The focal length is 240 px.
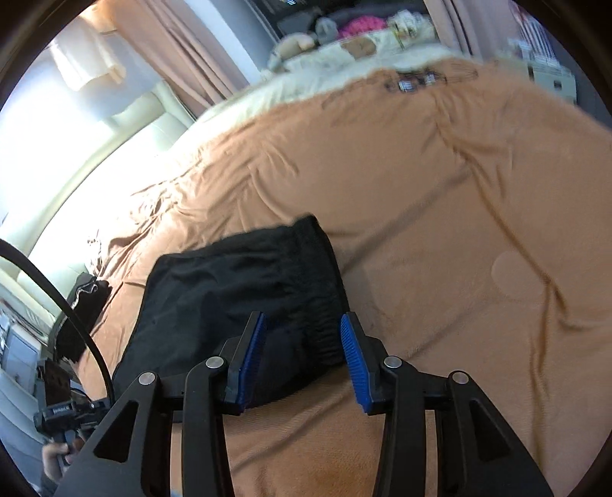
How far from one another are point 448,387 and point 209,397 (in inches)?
3.15

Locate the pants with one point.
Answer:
(237, 283)

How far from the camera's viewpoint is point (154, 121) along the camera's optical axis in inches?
46.78

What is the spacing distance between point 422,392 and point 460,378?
0.02 m

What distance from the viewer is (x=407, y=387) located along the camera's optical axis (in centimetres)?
6.8

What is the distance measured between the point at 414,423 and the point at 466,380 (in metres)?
0.03

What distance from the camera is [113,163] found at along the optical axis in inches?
37.73

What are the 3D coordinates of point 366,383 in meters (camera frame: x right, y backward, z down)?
(0.021, -0.074, 0.042)

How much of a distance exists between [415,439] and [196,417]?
6.1cm

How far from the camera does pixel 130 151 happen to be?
41.33 inches

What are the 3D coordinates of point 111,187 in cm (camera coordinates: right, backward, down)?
(-103.2, -94.2, -39.2)

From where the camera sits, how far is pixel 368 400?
0.07 meters

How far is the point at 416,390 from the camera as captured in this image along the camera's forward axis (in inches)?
2.60

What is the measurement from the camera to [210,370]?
0.246ft

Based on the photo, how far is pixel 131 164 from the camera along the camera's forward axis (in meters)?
1.06

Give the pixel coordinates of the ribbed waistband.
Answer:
[325, 291]
